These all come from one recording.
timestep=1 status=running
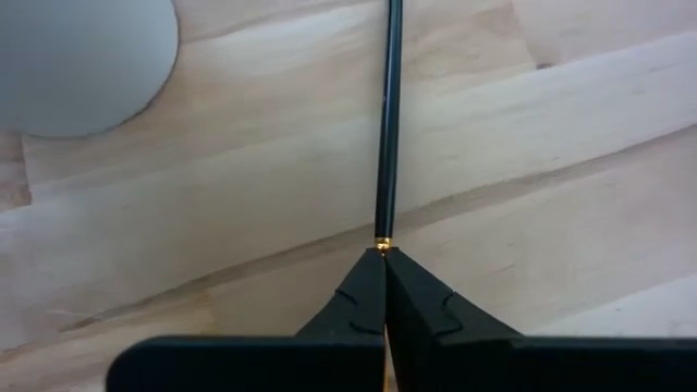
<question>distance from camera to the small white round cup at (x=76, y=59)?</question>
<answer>Measured from the camera, the small white round cup at (x=76, y=59) is 5.2 inches away.</answer>
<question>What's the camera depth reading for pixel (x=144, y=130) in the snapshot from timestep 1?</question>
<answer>The depth of pixel (x=144, y=130) in the snapshot from timestep 1 is 5.1 inches.</answer>
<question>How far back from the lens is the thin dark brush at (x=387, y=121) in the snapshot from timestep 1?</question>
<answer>Seen from the camera, the thin dark brush at (x=387, y=121) in the snapshot from timestep 1 lies at a depth of 5.3 inches.</answer>
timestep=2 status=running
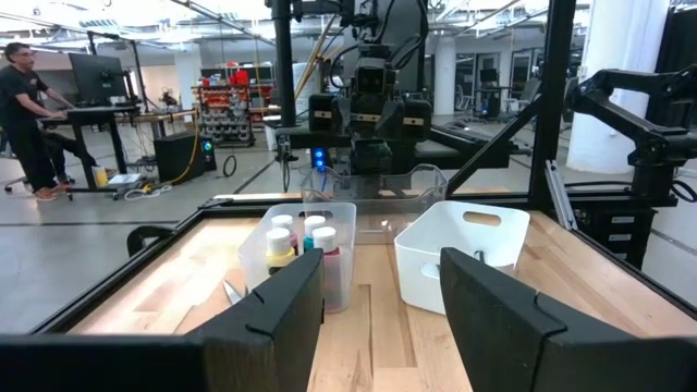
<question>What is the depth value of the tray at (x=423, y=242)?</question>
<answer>From the lens, the tray at (x=423, y=242) is about 19.8 inches away.</answer>
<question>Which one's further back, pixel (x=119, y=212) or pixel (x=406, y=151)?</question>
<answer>Comparing pixel (x=406, y=151) and pixel (x=119, y=212), the more distant object is pixel (x=119, y=212).</answer>
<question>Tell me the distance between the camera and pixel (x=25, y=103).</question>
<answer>The depth at pixel (x=25, y=103) is 130.2 inches.</answer>
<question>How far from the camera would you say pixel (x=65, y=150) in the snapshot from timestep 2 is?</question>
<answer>The distance between the lens and pixel (x=65, y=150) in the snapshot from timestep 2 is 156.3 inches.</answer>
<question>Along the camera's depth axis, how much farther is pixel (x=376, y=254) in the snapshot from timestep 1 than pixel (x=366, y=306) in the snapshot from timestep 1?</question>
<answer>Depth-wise, pixel (x=376, y=254) in the snapshot from timestep 1 exceeds pixel (x=366, y=306) in the snapshot from timestep 1 by 1.3 inches.</answer>
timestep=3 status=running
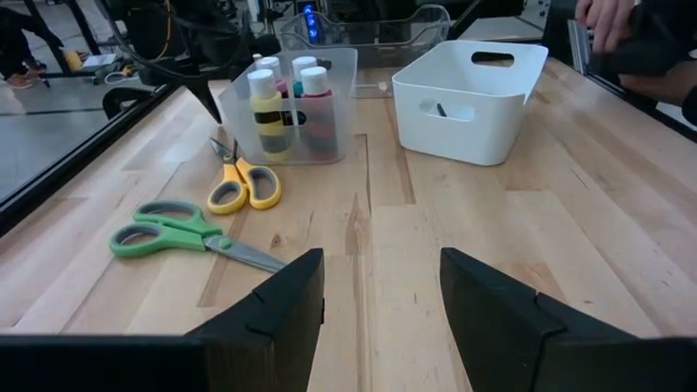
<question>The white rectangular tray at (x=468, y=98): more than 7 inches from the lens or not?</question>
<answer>yes</answer>
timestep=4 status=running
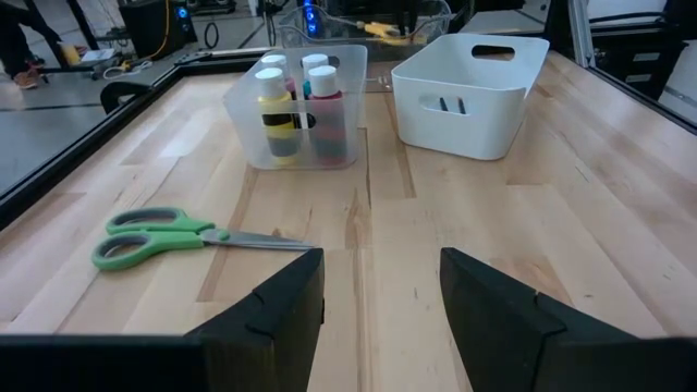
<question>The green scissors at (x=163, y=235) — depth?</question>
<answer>Looking through the camera, the green scissors at (x=163, y=235) are about 12.0 inches away.</answer>
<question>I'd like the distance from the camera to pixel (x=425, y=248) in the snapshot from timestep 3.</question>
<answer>From where the picture was taken, pixel (x=425, y=248) in the snapshot from timestep 3 is about 11.3 inches away.</answer>
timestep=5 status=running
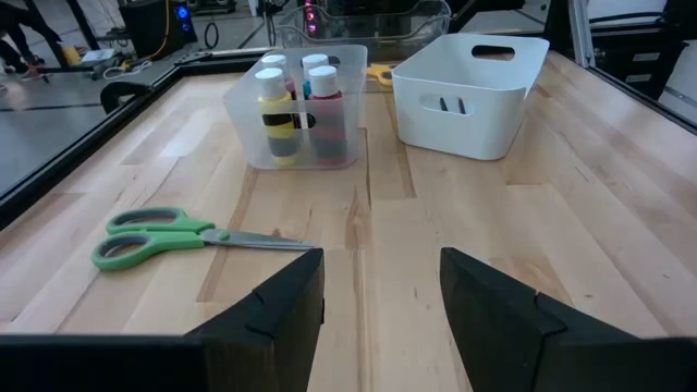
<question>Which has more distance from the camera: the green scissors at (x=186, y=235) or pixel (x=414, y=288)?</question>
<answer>Of pixel (x=414, y=288) and the green scissors at (x=186, y=235), the more distant from the viewpoint is the green scissors at (x=186, y=235).</answer>
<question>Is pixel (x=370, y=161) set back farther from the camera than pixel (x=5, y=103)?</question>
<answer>no</answer>
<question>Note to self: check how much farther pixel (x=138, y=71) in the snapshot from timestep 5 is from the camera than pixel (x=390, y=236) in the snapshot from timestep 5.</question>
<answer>The distance from the camera to pixel (x=138, y=71) in the snapshot from timestep 5 exceeds that to pixel (x=390, y=236) in the snapshot from timestep 5 by 133.1 inches.</answer>
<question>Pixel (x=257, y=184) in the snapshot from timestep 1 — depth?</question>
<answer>The depth at pixel (x=257, y=184) in the snapshot from timestep 1 is 5.1 inches.</answer>
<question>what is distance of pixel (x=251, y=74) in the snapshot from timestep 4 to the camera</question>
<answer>Looking through the camera, pixel (x=251, y=74) in the snapshot from timestep 4 is about 14.5 inches away.</answer>
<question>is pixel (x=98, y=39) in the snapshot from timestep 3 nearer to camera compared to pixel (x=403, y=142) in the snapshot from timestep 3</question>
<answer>no</answer>
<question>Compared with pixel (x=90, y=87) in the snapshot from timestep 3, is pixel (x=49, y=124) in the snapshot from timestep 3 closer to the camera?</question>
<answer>yes</answer>
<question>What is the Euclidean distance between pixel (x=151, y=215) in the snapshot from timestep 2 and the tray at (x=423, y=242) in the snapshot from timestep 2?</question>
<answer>The distance of pixel (x=151, y=215) in the snapshot from timestep 2 from the tray at (x=423, y=242) in the snapshot from timestep 2 is about 136.9 inches.</answer>
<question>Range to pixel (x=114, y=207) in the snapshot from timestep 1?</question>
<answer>The estimated depth of pixel (x=114, y=207) in the snapshot from timestep 1 from the camera is 5.0 inches.</answer>
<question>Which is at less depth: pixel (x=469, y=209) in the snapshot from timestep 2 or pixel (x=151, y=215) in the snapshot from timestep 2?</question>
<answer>Of the two, pixel (x=469, y=209) in the snapshot from timestep 2 and pixel (x=151, y=215) in the snapshot from timestep 2, the one nearest the camera is pixel (x=469, y=209) in the snapshot from timestep 2.</answer>
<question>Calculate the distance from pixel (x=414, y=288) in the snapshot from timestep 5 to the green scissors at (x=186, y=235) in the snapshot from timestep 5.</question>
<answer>Straight-line distance, pixel (x=414, y=288) in the snapshot from timestep 5 to the green scissors at (x=186, y=235) in the snapshot from timestep 5: 7.8 inches.</answer>
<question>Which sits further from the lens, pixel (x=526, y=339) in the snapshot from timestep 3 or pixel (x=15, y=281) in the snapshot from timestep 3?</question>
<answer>Of pixel (x=15, y=281) in the snapshot from timestep 3 and pixel (x=526, y=339) in the snapshot from timestep 3, the more remote from the camera is pixel (x=15, y=281) in the snapshot from timestep 3.</answer>
